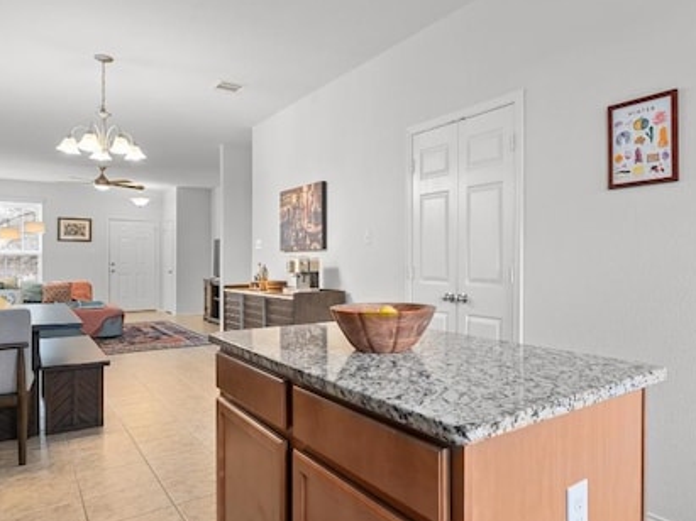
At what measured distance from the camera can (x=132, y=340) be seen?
7661mm

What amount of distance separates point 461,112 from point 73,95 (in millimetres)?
3949

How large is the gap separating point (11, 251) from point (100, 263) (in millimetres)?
1503

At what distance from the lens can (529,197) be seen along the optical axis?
8.95 feet

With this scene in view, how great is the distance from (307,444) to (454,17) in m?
2.95

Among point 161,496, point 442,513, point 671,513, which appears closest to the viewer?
point 442,513

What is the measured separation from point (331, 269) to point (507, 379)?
144 inches

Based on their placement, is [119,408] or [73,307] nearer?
[119,408]

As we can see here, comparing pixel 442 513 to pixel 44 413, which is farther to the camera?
pixel 44 413

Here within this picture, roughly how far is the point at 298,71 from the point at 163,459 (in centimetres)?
313

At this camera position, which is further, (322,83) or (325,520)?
(322,83)

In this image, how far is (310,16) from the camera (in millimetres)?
3491

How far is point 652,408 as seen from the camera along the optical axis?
2.13m

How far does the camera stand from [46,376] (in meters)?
3.75

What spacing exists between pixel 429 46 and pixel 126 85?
9.56ft

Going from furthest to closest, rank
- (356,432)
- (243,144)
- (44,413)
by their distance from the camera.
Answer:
1. (243,144)
2. (44,413)
3. (356,432)

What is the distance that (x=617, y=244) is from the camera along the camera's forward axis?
2.27 metres

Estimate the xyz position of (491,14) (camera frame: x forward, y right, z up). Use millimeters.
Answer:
(3001, 859, 1463)

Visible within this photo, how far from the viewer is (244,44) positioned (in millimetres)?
3999

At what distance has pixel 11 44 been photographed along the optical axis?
4.13 meters

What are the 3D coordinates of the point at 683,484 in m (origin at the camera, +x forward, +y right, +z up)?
(2.03, 1.41, -0.94)

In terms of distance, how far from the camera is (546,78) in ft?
8.64

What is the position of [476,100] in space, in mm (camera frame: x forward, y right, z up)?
(3121, 796, 983)
